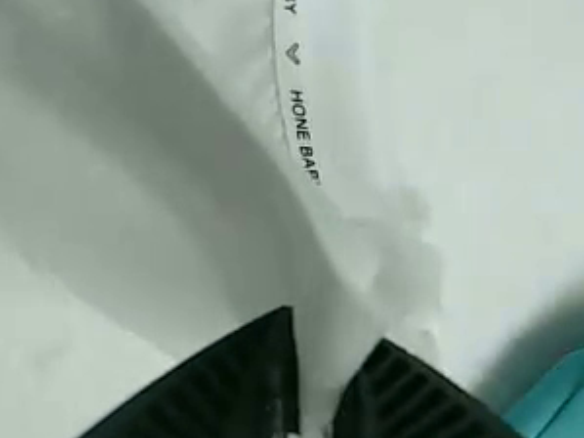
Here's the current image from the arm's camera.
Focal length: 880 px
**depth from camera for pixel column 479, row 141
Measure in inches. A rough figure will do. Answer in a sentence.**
In this image, the depth of pixel column 479, row 141 is roughly 10 in.

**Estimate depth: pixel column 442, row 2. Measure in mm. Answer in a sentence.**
Looking through the camera, pixel column 442, row 2 is about 236 mm away.

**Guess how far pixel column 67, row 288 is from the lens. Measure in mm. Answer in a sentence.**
Pixel column 67, row 288 sits 242 mm from the camera.

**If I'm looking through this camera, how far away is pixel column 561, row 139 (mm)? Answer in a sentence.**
From the viewpoint of this photo, pixel column 561, row 139 is 248 mm away.

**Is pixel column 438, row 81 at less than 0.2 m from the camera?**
No

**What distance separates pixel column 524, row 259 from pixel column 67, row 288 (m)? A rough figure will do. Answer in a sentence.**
From pixel column 524, row 259 to pixel column 67, row 288 it is 0.13 m.

